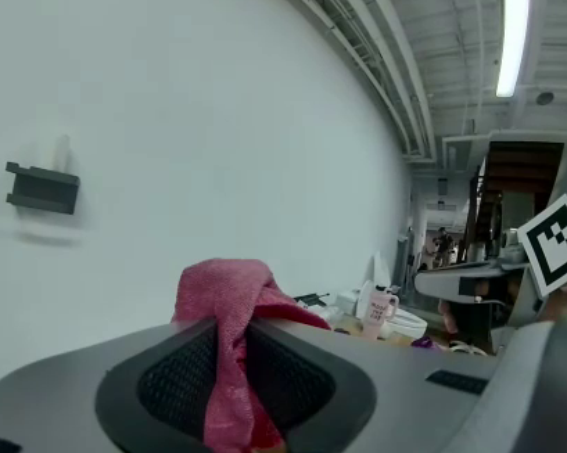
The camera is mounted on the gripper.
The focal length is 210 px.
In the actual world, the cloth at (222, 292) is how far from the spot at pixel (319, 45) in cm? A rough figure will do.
168

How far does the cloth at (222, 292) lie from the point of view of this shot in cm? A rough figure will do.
11

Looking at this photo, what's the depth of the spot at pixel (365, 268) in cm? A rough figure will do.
201

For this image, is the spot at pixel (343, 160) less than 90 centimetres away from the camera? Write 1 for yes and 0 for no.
0

